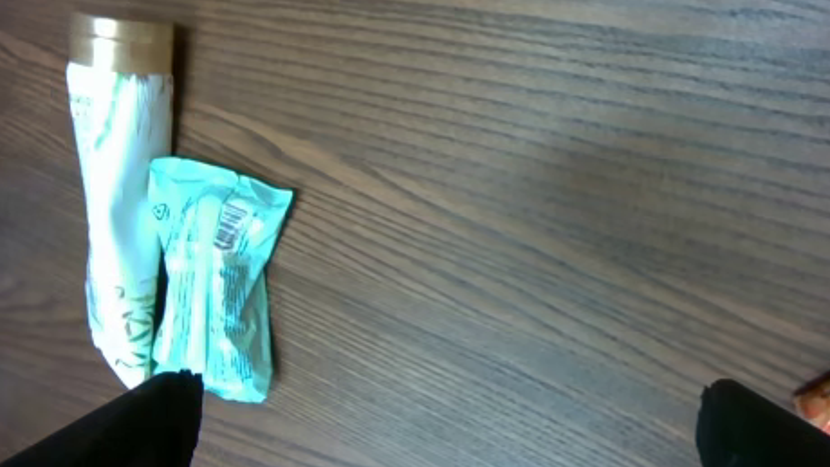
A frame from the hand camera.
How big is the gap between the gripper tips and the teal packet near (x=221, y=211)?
About 23.9 cm.
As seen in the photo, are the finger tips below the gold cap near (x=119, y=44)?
Yes.
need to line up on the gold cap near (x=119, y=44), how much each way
16.3 cm left, then 1.9 cm up.
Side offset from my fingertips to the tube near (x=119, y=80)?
16.4 cm left.
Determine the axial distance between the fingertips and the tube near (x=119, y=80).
About 21.1 cm.
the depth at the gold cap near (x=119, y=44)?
About 28.5 cm.
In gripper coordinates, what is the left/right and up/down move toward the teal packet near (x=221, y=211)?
11.9 cm left, then 6.3 cm down.
